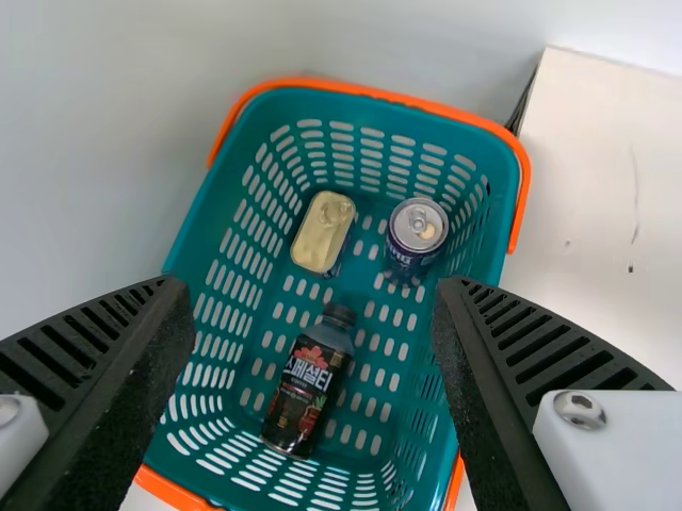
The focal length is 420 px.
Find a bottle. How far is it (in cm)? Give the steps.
Position in the image: (321, 356)
Edges: (282, 451), (341, 305)
Size in the image = √((341 − 282)² + (451 − 305)²) = 157 px
Physical size ≈ 16.2 cm
Distance from the camera = focal length × physical size / size in the image = 420 × 16.2 / 157 = 43.3 cm
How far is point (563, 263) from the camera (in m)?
0.381
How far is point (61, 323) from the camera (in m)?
0.090
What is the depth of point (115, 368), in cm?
8.0
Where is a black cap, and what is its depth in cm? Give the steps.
Position in the image: (337, 311)
Edges: (325, 306), (354, 319)
Size in the image = √((354 − 325)² + (319 − 306)²) = 32 px
Physical size ≈ 3.6 cm
Distance from the camera = focal length × physical size / size in the image = 420 × 3.6 / 32 = 47.2 cm
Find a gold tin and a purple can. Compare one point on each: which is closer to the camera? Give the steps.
Gold tin: pixel (321, 240), depth ≈ 50.1 cm
Purple can: pixel (418, 229), depth ≈ 38.7 cm
Compare the depths: 38.7 < 50.1
Closer: purple can
